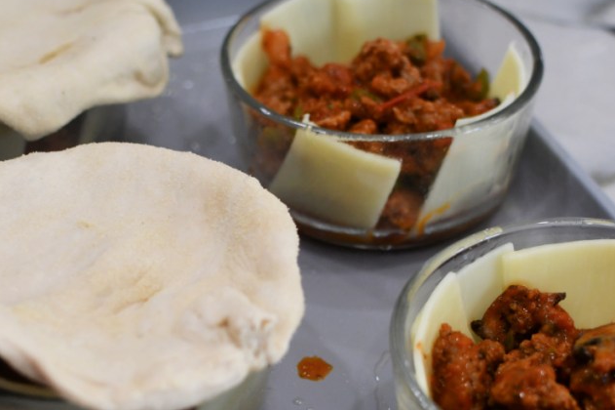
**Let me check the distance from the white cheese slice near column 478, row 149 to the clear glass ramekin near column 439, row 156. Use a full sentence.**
Taking depth into account, the white cheese slice near column 478, row 149 and the clear glass ramekin near column 439, row 156 are 2 cm apart.

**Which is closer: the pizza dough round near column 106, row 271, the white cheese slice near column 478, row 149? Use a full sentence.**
When the pizza dough round near column 106, row 271 and the white cheese slice near column 478, row 149 are compared by distance to the camera, the closer is the pizza dough round.

